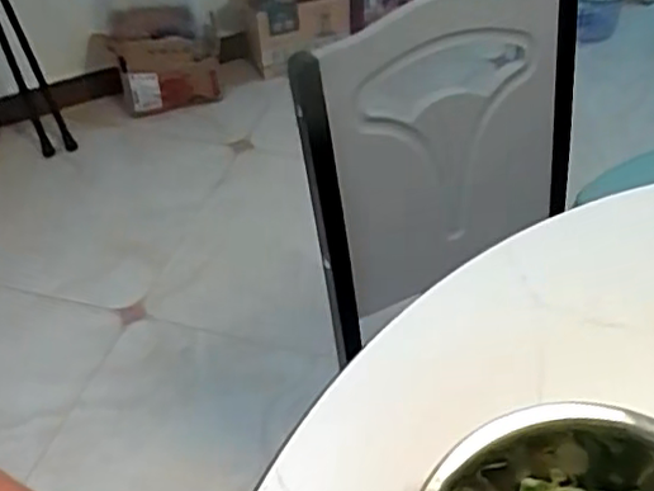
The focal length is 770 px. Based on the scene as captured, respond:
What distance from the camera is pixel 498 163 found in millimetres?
957

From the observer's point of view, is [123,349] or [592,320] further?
[123,349]

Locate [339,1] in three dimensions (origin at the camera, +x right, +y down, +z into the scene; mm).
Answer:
(39, -704, 2270)

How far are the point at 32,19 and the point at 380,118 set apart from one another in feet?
5.744

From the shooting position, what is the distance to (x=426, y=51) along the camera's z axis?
2.838 ft

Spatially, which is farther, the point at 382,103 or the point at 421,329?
the point at 382,103

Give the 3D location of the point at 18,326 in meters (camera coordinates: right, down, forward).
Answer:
(-0.691, 0.186, 1.835)

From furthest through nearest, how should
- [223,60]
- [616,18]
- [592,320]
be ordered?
[223,60]
[616,18]
[592,320]

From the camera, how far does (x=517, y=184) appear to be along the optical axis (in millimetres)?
986

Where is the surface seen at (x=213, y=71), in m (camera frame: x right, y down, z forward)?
(-0.325, -0.506, 2.330)

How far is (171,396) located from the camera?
1.585m

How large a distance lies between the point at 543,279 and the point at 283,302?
97.3 centimetres

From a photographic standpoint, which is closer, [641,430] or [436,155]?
[641,430]

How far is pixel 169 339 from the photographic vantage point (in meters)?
1.698

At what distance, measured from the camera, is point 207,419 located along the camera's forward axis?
1527 mm

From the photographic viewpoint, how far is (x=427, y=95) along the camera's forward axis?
0.887 metres

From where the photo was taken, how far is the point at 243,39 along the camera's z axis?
8.037ft

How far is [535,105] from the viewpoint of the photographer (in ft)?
3.045

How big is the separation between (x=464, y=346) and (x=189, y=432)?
2.985 feet

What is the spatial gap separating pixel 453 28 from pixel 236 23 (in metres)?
1.669

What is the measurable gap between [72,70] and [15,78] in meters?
0.157

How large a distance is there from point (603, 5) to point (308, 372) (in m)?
1.394

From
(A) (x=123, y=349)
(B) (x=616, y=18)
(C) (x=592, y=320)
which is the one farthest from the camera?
(B) (x=616, y=18)
